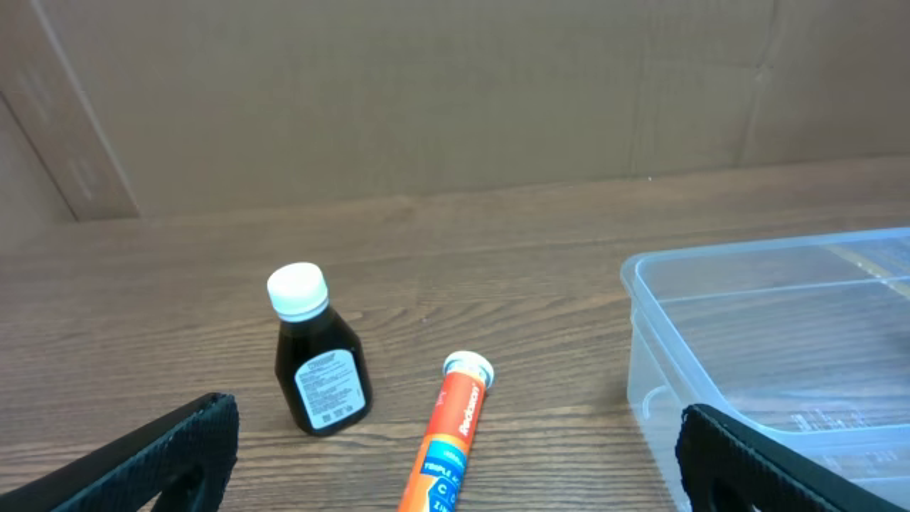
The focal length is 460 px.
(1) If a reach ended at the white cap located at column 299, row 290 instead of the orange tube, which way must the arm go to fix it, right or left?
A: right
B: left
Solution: A
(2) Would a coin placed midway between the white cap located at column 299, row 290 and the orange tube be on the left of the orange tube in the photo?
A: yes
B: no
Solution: A
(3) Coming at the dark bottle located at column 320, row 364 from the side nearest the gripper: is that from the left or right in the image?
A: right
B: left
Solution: A
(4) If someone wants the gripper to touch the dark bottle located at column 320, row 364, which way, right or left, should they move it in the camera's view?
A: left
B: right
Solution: A
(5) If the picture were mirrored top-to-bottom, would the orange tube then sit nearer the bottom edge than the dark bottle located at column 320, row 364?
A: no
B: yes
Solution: A
